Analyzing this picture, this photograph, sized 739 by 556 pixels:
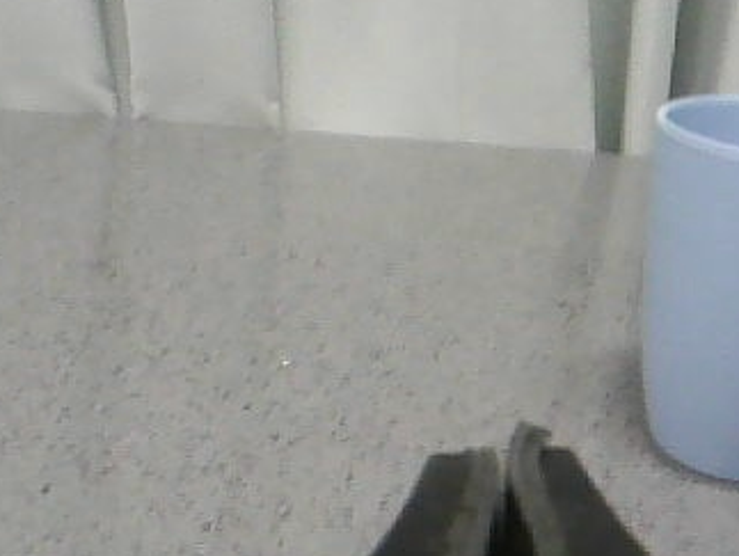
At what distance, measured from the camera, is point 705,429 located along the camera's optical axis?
0.337 meters

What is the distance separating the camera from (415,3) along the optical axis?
66.7cm

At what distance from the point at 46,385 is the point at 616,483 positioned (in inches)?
7.34

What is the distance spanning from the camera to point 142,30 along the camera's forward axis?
0.675 meters

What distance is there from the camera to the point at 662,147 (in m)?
0.323

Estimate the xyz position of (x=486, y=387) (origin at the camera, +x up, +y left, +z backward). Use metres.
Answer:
(-0.039, -0.041, -0.394)

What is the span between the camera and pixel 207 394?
0.381 meters

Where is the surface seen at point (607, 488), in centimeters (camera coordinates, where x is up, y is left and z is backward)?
(-6.5, -7.3, -33.9)

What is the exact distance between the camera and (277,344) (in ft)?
1.371

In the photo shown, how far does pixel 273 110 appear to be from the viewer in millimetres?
696

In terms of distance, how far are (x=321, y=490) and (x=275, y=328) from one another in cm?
11.1

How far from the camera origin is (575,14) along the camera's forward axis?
65.7 centimetres

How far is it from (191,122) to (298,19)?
0.090 meters

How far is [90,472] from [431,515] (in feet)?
0.811

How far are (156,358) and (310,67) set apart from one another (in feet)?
1.078

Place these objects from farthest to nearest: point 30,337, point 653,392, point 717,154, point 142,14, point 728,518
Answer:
point 142,14, point 30,337, point 653,392, point 728,518, point 717,154

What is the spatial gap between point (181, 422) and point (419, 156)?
328 mm

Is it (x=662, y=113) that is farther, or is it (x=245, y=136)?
(x=245, y=136)

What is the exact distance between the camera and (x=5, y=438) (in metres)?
0.351

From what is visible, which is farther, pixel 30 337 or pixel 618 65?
pixel 618 65

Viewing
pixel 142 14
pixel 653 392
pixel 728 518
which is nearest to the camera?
pixel 728 518

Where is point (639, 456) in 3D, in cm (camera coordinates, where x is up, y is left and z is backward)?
(-5.8, -8.7, -35.7)

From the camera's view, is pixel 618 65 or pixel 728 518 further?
pixel 618 65
